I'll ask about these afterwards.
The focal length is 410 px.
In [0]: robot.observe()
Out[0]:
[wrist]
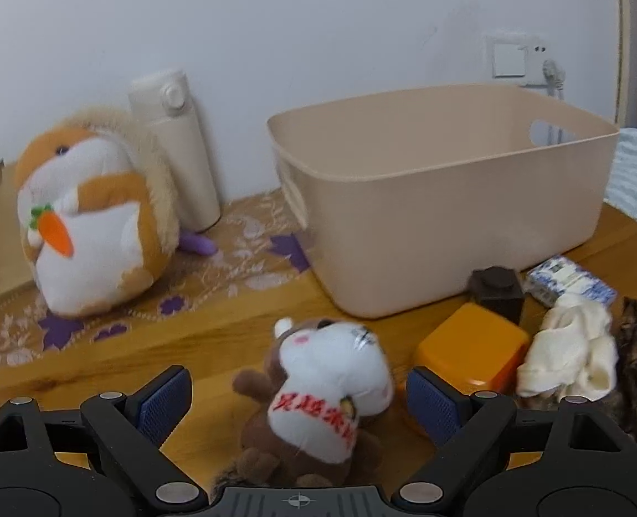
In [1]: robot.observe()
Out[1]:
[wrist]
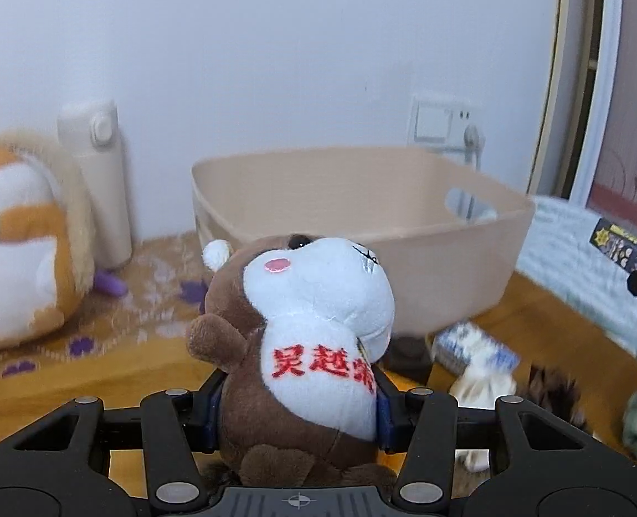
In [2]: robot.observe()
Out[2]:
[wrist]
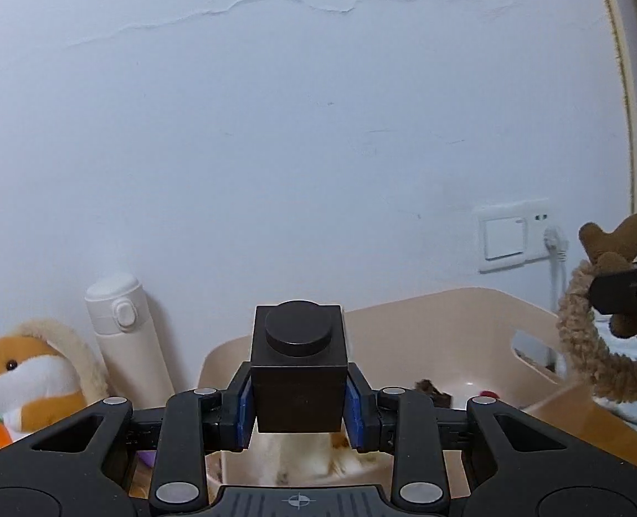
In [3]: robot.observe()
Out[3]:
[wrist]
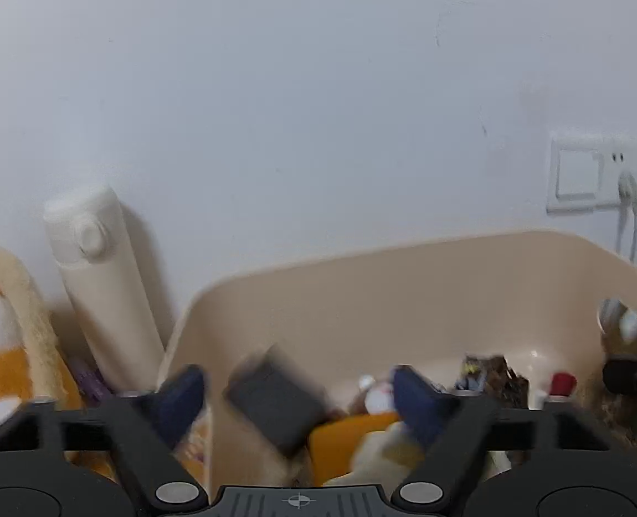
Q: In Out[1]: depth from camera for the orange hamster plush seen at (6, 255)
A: ~9.5 inches
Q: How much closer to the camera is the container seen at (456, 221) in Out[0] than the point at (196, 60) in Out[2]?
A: 5.6 inches
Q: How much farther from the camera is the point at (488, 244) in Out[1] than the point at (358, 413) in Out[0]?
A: 4.8 inches
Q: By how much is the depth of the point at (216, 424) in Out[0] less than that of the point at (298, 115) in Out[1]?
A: 10.7 inches
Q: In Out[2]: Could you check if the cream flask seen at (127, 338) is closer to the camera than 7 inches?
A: nope
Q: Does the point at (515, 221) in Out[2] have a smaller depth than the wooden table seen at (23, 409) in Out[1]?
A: nope
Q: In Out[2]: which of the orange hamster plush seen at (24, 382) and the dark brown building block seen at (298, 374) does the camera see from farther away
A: the orange hamster plush
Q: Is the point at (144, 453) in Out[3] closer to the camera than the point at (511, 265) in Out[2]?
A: yep
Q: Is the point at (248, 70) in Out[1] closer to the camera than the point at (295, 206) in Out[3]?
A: nope
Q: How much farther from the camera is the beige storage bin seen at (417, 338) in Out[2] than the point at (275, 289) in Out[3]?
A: 5.5 inches
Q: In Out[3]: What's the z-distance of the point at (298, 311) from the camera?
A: ~11.0 inches
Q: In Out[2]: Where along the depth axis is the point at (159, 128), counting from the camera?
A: ~15.8 inches
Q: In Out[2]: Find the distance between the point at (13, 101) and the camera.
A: ~13.6 inches
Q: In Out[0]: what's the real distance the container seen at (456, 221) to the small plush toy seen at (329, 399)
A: ~5.6 inches
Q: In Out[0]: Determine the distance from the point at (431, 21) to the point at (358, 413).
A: ~19.6 inches
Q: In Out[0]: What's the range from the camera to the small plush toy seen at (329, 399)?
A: ~7.1 inches
